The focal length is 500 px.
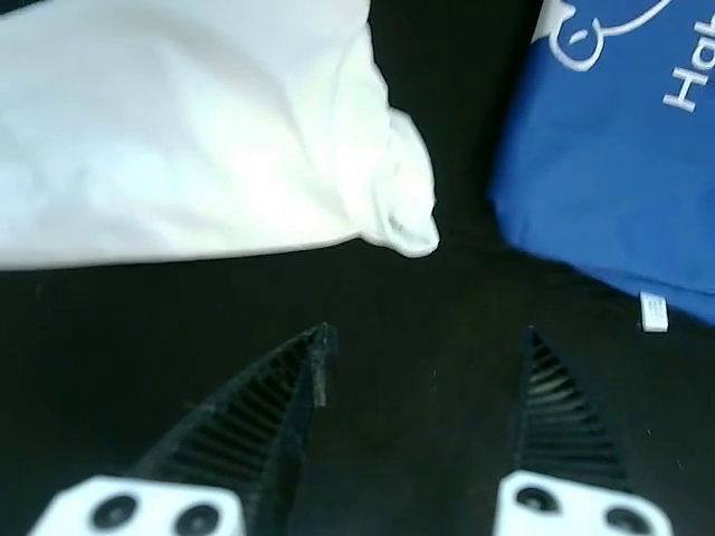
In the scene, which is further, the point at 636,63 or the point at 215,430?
the point at 636,63

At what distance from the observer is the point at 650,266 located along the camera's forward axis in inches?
10.25

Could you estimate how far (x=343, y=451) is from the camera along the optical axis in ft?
0.930

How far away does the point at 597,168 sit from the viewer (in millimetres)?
254

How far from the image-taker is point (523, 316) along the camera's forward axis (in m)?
0.281

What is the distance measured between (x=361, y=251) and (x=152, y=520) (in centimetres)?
20.1

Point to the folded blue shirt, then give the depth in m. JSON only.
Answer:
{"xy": [627, 168], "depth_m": 0.255}

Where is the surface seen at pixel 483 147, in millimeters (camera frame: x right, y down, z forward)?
(60, -64, 267)

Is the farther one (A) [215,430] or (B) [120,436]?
(B) [120,436]

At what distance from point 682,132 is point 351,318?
195 mm

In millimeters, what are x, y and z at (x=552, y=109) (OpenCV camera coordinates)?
(91, -79, 251)

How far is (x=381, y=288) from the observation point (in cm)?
27.1

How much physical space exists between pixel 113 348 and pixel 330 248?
0.125 m

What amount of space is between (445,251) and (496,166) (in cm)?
5.1

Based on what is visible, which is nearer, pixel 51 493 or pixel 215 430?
pixel 215 430

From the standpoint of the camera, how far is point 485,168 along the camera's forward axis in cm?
26.9

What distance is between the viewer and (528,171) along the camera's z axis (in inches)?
9.84

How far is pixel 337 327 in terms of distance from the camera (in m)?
0.273
